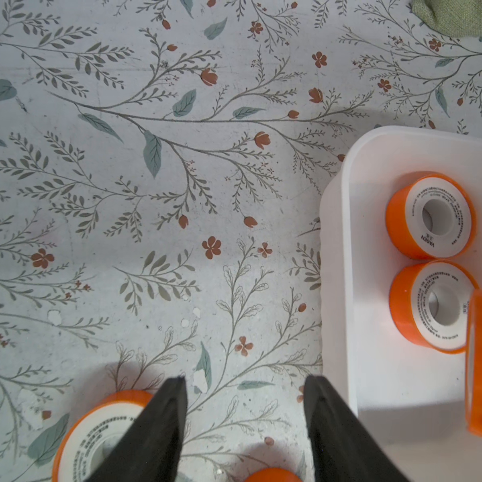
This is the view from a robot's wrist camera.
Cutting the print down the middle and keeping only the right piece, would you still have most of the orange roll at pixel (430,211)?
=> yes
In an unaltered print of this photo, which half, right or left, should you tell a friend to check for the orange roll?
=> right
